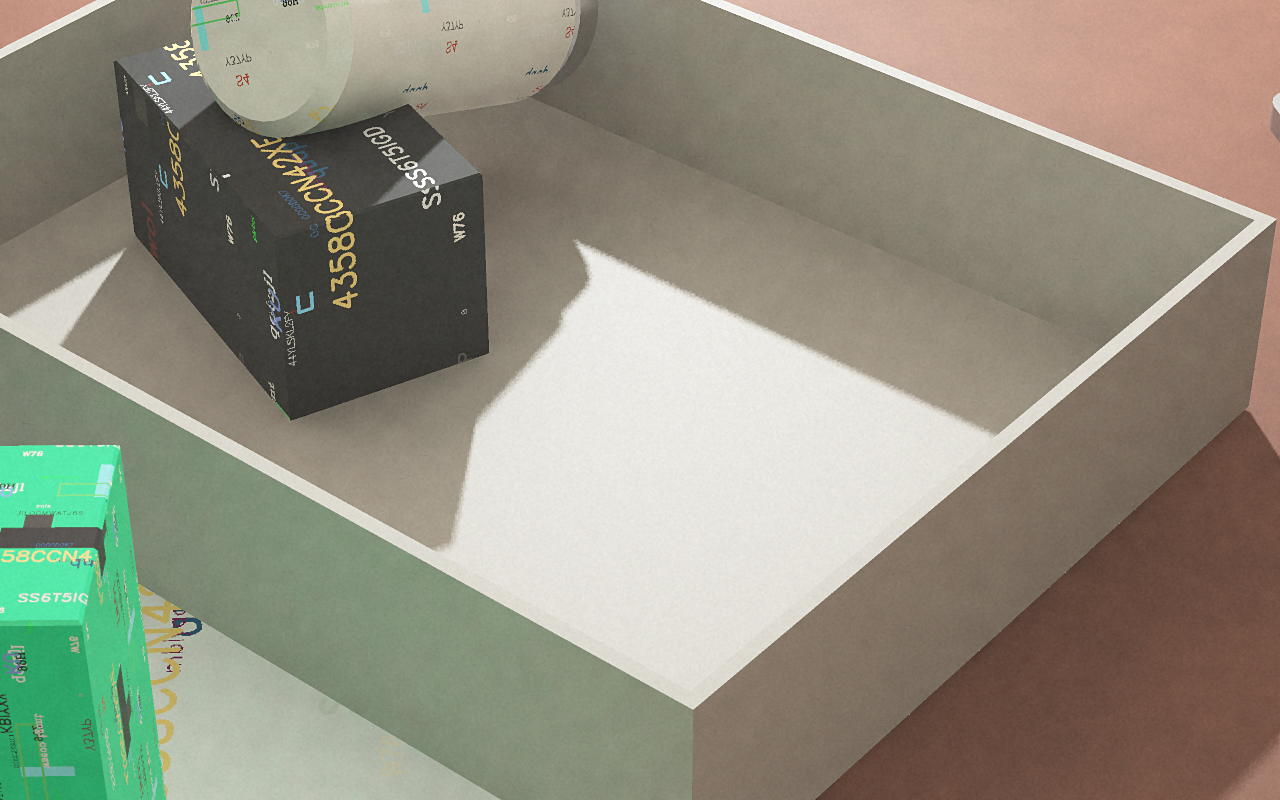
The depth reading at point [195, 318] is 41.1 inches.
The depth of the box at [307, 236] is 37.8 inches.
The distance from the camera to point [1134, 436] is 37.0 inches.
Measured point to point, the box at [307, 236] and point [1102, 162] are 10.3 inches apart.
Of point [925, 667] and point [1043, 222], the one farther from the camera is point [1043, 222].
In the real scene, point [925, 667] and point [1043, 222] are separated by 8.0 inches, point to point.
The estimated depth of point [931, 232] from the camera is 41.7 inches.
